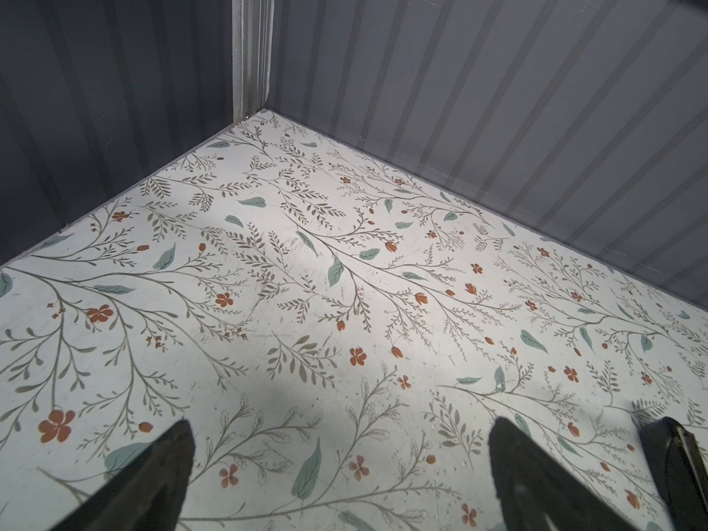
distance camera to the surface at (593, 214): 49.8 centimetres.
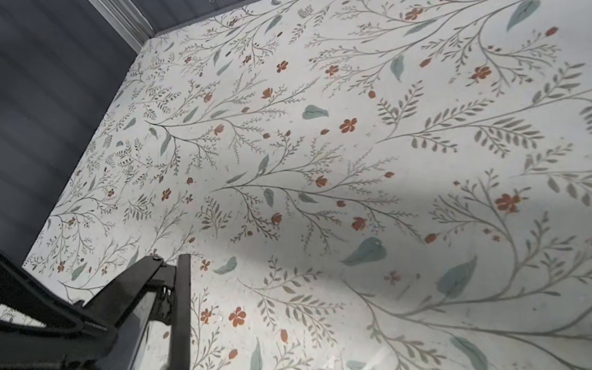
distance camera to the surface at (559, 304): 25.7 centimetres.
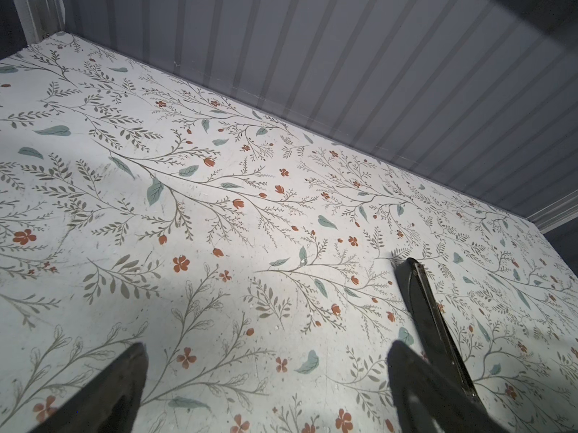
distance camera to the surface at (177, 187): 28.3 centimetres.
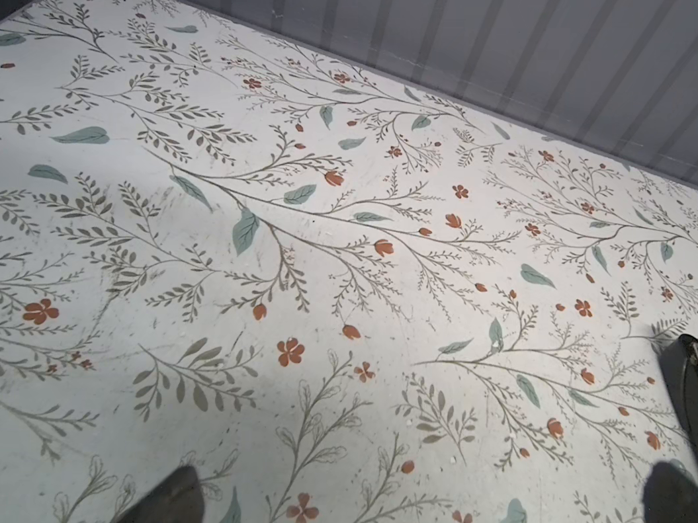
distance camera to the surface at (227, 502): 22.7 centimetres.
